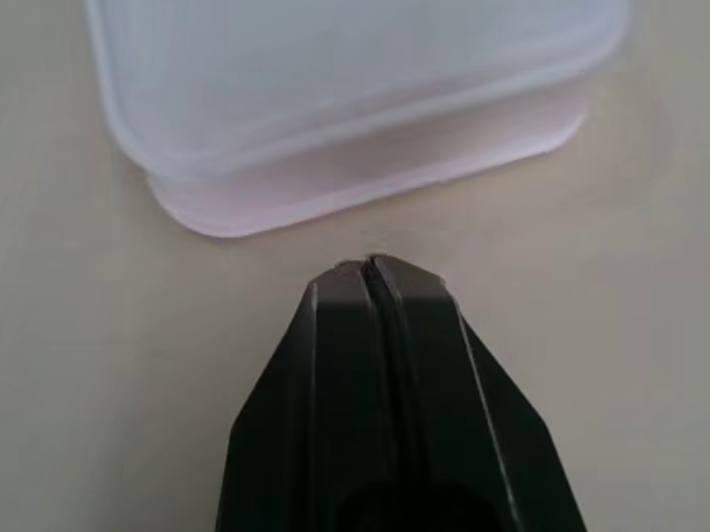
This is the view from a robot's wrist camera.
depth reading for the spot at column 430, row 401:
61 millimetres
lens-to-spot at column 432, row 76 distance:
100 millimetres
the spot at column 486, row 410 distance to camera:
62 millimetres
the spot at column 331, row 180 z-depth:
110 millimetres
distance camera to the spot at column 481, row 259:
114 millimetres
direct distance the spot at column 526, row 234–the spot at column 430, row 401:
62 millimetres
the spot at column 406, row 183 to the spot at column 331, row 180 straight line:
15 millimetres
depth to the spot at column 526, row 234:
115 millimetres
